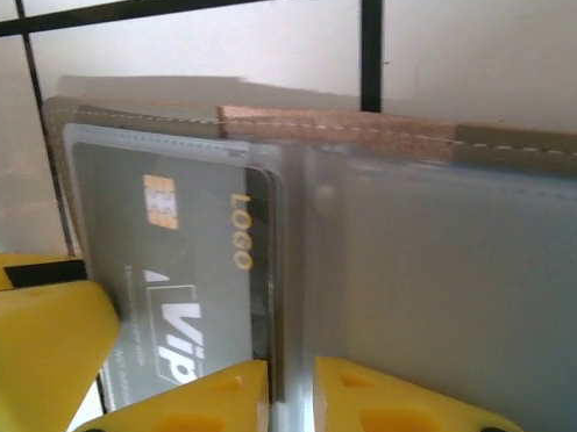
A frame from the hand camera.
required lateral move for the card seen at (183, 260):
left
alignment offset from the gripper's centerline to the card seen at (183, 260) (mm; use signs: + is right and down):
-23, -20
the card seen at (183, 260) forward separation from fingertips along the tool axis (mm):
14
